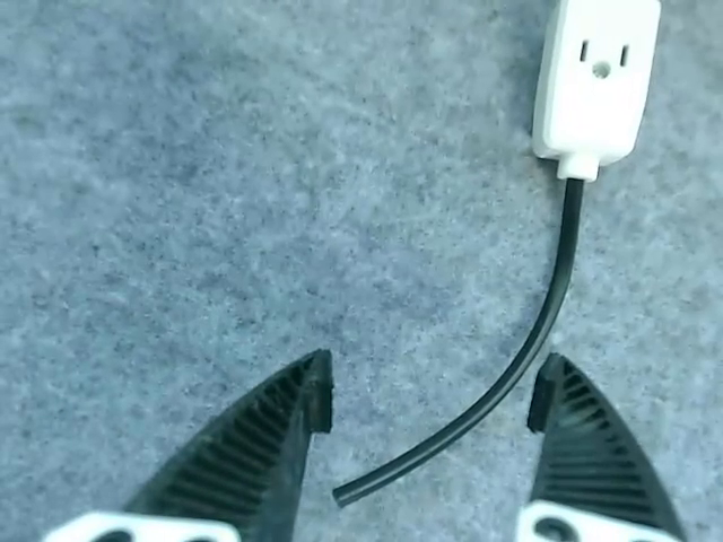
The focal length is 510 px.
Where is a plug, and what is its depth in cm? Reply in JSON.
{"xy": [593, 84], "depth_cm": 14.8}
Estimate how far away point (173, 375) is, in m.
0.15
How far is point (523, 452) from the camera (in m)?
0.15
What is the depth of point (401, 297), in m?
0.16
